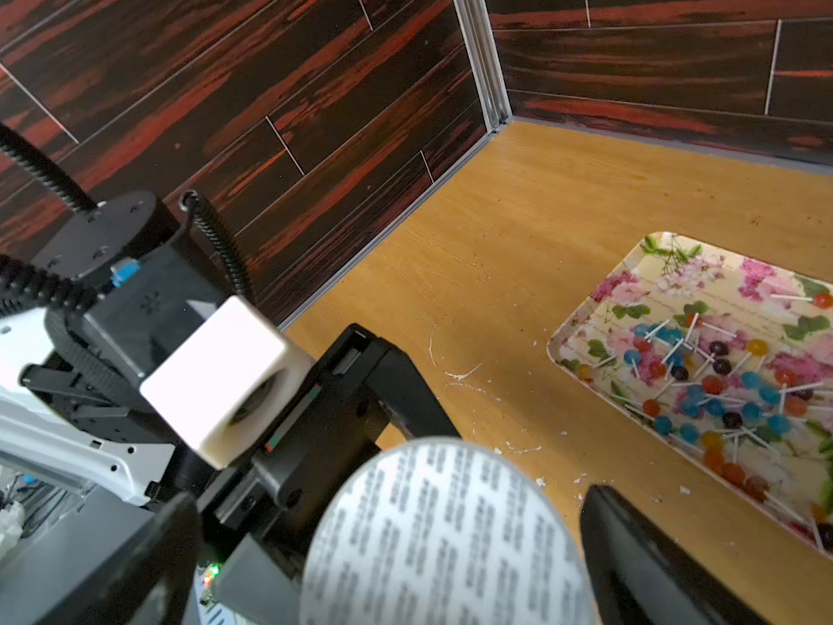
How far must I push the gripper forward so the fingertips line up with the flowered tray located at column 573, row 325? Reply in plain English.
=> That'd be 0.344 meters.
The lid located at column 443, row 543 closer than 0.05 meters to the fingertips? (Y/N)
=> Y.
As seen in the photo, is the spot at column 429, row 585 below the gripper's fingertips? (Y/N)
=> Y.
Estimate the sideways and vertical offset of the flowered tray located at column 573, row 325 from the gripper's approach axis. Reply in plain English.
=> You'd move 0.219 meters to the right and 0.166 meters down.
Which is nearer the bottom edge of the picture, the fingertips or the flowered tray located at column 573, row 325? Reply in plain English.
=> The fingertips are closer to the bottom edge than the flowered tray located at column 573, row 325.
